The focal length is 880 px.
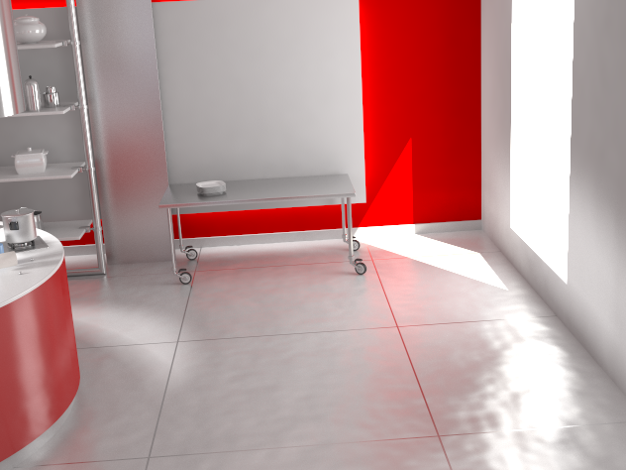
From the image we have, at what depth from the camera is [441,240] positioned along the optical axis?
25.9 feet

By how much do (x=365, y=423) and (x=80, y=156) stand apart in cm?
394

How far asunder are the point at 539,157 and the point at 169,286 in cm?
313

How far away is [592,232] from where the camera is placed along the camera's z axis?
524 cm

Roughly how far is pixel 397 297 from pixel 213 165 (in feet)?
6.90

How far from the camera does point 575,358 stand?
540 centimetres

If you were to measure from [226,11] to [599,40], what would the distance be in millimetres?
3370

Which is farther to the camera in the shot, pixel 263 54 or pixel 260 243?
pixel 260 243

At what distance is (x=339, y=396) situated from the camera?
5.09m

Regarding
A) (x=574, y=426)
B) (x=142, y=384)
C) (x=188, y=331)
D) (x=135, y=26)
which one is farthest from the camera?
(x=135, y=26)

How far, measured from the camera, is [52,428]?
4804 millimetres

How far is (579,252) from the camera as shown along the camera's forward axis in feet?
18.0

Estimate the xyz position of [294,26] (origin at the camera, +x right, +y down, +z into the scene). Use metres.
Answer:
(-0.15, -1.74, 7.29)

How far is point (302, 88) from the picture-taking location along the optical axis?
293 inches

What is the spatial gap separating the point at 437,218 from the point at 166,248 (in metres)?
2.48

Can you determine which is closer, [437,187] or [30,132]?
[30,132]

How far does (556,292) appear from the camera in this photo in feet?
19.8

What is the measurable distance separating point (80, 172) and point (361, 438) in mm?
3722

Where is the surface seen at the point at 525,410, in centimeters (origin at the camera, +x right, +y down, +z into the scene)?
(116, 95, 481)

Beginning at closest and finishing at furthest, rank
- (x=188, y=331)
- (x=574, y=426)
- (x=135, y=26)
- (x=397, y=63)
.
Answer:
(x=574, y=426)
(x=188, y=331)
(x=135, y=26)
(x=397, y=63)

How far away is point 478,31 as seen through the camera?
25.2 ft

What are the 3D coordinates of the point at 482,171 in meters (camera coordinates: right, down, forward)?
(1.55, -0.58, 7.97)

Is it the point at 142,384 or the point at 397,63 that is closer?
the point at 142,384
